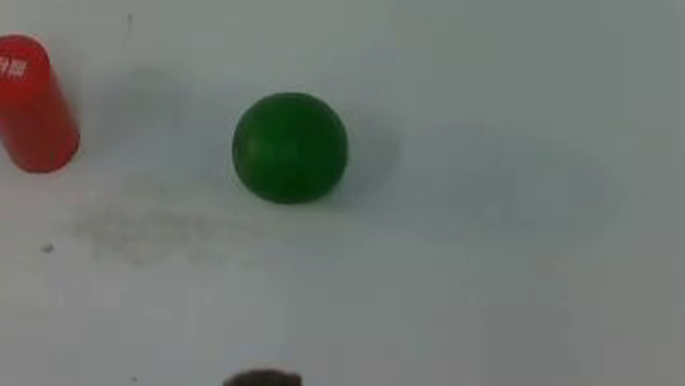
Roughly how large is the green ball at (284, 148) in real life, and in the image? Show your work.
Real span ≈ 4.4 cm
Edges: (233, 148), (347, 148)
Apparent span = 347 - 233 = 114 px
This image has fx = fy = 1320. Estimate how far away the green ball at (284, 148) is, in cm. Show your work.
Distance from the camera = focal length · real span / apparent span = 1320 · 4.4 / 114 = 50.9 cm
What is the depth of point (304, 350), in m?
0.49
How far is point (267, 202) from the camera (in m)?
0.52
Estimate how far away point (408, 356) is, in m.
0.49
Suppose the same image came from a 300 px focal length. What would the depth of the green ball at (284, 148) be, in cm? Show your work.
Distance from the camera = focal length · real span / apparent span = 300 · 4.4 / 114 = 11.6 cm
